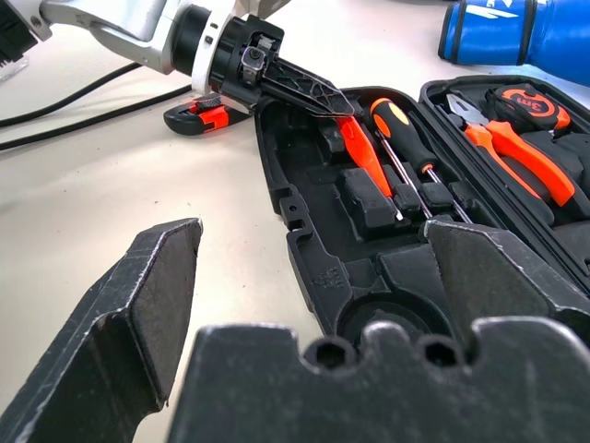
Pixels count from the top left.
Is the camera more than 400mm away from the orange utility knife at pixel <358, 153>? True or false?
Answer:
False.
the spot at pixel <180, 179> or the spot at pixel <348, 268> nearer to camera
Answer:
The spot at pixel <348, 268>.
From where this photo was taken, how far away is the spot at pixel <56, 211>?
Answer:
221mm.
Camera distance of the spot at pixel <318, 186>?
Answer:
233mm.
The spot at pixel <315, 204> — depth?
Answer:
223mm.
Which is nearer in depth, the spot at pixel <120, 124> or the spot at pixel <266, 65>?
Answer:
The spot at pixel <266, 65>.
